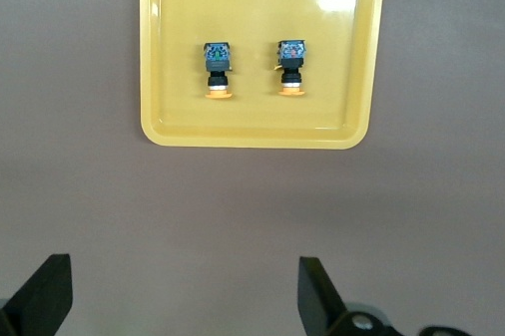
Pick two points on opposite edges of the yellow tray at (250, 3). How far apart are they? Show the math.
Physical size ≈ 33.0 cm
Edge pixels: (140, 48), (374, 56)
Size in the image = √((374 − 140)² + (56 − 48)²) = 234 px
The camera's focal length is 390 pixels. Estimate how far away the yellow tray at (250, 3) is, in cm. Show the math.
Depth = focal length × physical size ÷ size in the image = 390 × 33.0 ÷ 234 = 55.0 cm
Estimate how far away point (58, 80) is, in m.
0.56
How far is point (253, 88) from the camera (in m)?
0.58
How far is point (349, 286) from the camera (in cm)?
64.8
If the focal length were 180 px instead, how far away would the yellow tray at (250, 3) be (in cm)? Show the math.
Depth = focal length × physical size ÷ size in the image = 180 × 33.0 ÷ 234 = 25.4 cm
